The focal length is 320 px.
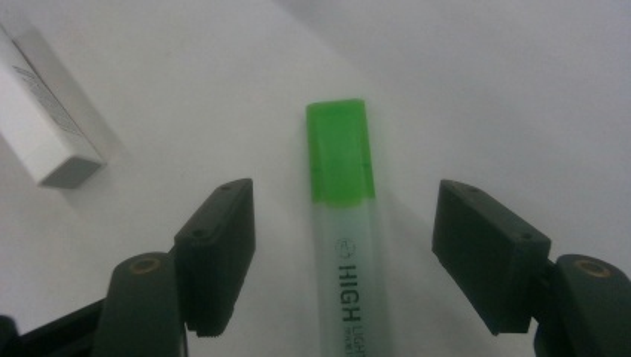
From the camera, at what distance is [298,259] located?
131 mm

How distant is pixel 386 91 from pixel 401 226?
58 mm

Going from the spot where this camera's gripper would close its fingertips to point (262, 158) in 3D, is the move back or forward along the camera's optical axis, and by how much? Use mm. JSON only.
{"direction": "forward", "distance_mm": 27}

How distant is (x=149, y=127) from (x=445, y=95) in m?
0.13

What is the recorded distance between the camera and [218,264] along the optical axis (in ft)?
0.22

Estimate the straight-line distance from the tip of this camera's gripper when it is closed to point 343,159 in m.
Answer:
0.02

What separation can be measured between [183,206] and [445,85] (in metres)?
0.12

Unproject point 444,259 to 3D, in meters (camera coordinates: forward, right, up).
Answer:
(0.093, 0.037, -0.024)

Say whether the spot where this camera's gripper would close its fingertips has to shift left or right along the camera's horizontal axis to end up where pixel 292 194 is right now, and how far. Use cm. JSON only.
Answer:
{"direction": "left", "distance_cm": 1.8}

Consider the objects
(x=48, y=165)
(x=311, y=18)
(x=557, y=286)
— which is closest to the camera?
(x=557, y=286)

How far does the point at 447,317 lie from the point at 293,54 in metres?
0.13

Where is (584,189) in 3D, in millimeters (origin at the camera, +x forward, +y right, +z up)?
(125, 105, -4)

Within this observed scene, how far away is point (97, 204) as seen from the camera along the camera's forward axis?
0.470 ft

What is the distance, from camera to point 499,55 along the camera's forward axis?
0.450 feet

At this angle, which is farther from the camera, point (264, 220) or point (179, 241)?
point (264, 220)

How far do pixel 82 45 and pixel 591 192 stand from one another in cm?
23.5

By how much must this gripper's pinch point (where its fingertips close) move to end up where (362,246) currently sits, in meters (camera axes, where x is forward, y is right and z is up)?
(0.003, 0.008, -0.018)

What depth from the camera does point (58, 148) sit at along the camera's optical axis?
12.6 cm

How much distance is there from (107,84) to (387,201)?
0.14m

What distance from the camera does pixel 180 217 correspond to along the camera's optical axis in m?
0.14

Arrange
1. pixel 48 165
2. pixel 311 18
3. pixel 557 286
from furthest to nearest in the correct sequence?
pixel 311 18
pixel 48 165
pixel 557 286

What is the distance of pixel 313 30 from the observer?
147mm

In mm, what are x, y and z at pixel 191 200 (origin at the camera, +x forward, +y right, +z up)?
(140, -53, -9)

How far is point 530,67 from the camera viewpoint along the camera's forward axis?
135 millimetres

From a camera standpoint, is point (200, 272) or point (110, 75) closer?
point (200, 272)

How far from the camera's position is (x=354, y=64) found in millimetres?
143

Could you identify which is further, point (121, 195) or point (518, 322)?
point (121, 195)
